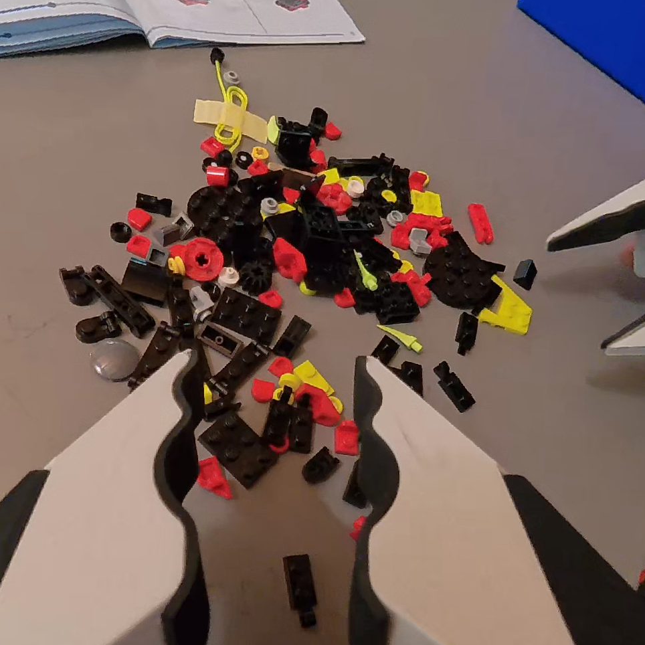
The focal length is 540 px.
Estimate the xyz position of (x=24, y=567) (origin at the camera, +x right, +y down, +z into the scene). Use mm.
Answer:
(-42, 35, 68)

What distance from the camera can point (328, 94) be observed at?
0.31 m

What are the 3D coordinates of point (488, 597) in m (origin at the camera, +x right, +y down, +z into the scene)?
(0.022, 0.037, 0.068)

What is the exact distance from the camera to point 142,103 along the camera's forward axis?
0.26 m

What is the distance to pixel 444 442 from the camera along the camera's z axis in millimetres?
101

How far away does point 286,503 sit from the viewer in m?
0.17

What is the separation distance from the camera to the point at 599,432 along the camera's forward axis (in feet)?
0.82

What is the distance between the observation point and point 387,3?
1.274 ft

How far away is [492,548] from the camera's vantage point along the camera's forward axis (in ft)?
0.25

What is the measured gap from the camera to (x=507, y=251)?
0.30 m

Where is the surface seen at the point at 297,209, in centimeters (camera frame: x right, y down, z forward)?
(-1.2, -4.5, 24.2)

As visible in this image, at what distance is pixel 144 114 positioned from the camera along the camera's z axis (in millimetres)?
252
